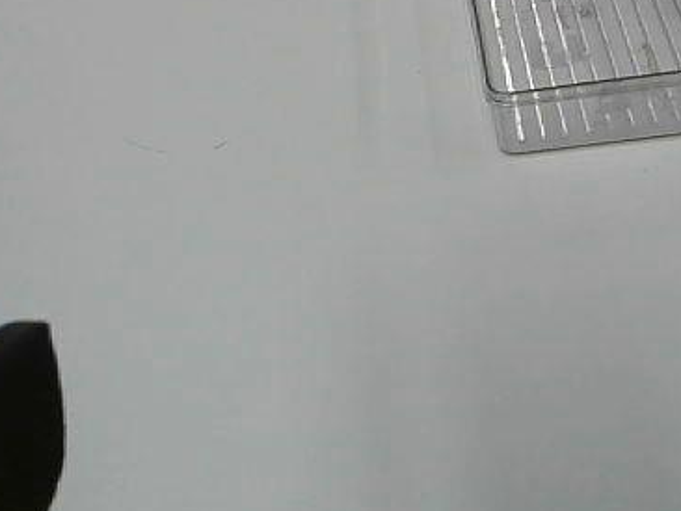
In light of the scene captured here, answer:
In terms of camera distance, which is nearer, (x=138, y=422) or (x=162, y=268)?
(x=138, y=422)

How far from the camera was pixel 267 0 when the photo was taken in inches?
20.92

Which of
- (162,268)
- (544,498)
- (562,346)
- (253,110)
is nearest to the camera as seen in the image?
(544,498)

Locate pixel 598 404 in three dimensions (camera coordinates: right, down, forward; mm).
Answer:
(102, 58, 370)

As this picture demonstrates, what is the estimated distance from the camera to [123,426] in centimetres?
39.7

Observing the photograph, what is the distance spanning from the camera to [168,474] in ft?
1.257

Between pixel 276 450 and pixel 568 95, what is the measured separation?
0.197 meters

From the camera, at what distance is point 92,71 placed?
1.702 ft

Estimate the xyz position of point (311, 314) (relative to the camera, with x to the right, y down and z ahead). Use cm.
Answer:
(-1.3, 2.6, 41.2)

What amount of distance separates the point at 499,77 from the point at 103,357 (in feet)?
0.783

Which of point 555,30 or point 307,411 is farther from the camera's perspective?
point 555,30

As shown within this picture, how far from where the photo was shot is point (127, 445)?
0.393 metres

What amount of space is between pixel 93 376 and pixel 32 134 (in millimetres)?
156

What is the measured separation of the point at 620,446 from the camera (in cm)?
36.0

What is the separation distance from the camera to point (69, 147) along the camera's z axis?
489 mm

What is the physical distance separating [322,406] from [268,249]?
83 millimetres

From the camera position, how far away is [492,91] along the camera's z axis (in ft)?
1.346

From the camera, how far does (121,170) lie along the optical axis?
47.5cm

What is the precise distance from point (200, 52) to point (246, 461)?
24.1cm

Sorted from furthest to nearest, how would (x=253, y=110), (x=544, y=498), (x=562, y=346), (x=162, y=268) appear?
1. (x=253, y=110)
2. (x=162, y=268)
3. (x=562, y=346)
4. (x=544, y=498)

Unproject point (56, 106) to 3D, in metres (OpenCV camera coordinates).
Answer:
(-0.155, -0.082, 0.507)

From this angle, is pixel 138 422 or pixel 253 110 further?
pixel 253 110

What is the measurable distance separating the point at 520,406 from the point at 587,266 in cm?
7.2
